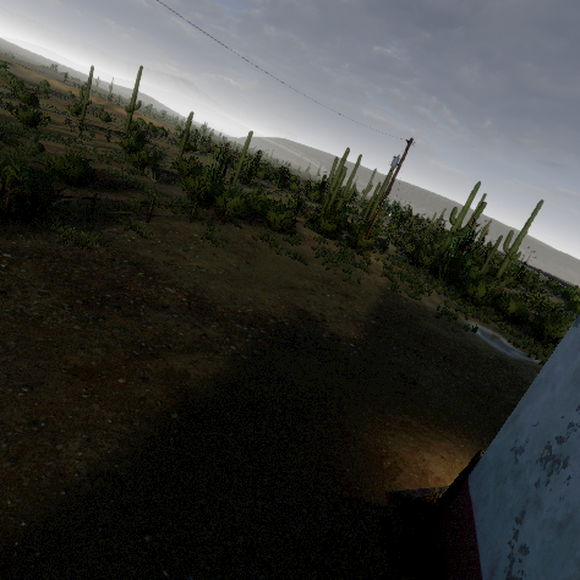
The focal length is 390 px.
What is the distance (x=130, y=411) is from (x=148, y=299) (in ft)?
13.0

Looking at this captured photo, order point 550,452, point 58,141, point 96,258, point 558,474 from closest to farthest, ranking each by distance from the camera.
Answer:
point 558,474 < point 550,452 < point 96,258 < point 58,141

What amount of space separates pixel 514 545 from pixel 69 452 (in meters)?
4.68

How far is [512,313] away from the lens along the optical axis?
25.6 metres

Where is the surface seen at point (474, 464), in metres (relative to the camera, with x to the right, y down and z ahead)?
(2.49, 2.35, 5.42)

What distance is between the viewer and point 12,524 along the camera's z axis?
11.8ft

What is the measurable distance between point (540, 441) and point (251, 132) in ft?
128

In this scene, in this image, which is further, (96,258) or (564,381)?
(96,258)

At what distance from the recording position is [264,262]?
1592 cm

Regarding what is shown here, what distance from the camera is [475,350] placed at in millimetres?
15707

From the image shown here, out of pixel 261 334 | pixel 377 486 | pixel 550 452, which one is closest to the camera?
pixel 550 452

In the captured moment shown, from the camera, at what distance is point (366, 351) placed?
10.8 meters

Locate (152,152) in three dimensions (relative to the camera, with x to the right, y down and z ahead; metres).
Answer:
(-14.50, -14.52, 40.47)

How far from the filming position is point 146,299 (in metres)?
8.83

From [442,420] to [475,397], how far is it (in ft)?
9.23

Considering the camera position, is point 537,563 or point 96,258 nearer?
point 537,563

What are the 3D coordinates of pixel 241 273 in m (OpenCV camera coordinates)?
(-1.67, -0.59, 13.40)

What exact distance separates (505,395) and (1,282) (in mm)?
13433

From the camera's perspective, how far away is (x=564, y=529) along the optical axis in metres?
3.23

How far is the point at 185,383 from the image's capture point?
6335 mm

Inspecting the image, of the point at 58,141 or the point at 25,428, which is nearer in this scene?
the point at 25,428

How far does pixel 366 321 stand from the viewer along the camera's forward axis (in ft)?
45.2

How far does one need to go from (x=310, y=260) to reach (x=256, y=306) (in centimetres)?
940
